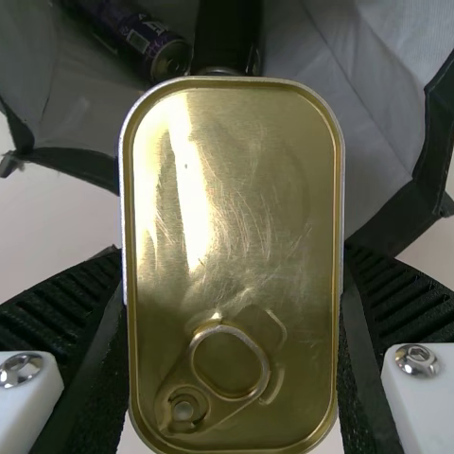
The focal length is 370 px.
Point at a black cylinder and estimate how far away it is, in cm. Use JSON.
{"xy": [227, 39], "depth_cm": 33.6}
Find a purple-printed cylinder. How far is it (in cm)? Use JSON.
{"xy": [135, 36], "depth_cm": 33.8}
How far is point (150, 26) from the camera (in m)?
0.337
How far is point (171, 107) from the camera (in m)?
0.086
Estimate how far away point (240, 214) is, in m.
0.089
